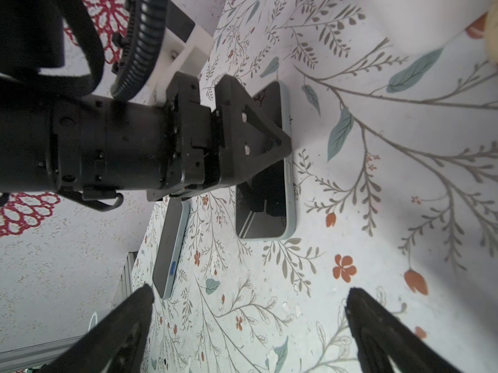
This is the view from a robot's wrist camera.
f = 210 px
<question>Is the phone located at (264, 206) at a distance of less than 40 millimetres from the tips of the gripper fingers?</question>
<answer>no</answer>
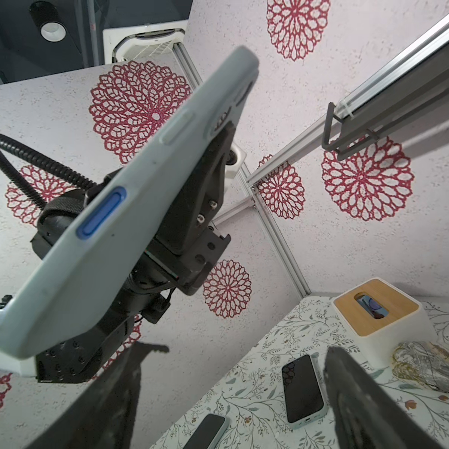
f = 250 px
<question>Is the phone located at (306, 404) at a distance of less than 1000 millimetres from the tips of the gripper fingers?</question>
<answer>yes</answer>
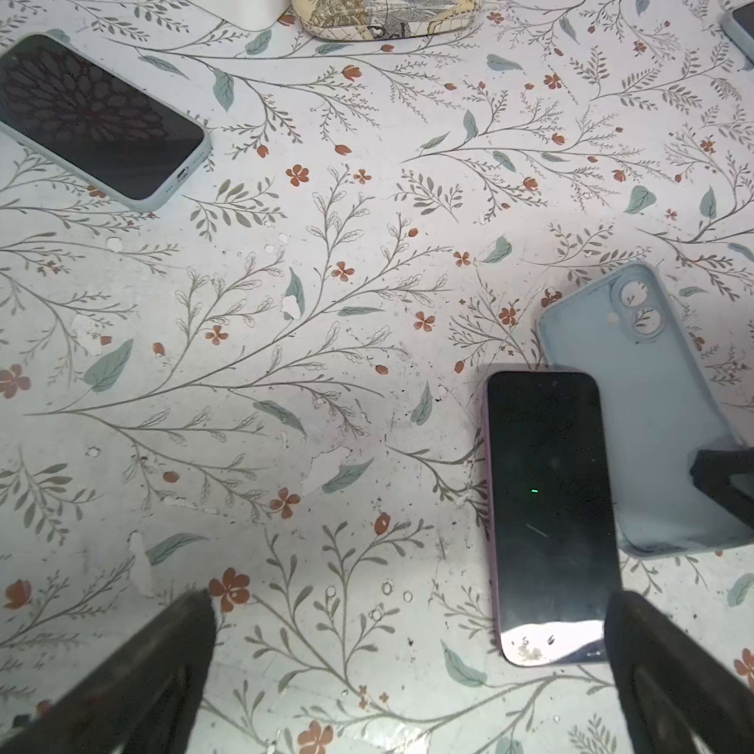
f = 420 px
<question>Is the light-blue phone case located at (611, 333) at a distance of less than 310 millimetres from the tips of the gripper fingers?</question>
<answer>yes</answer>
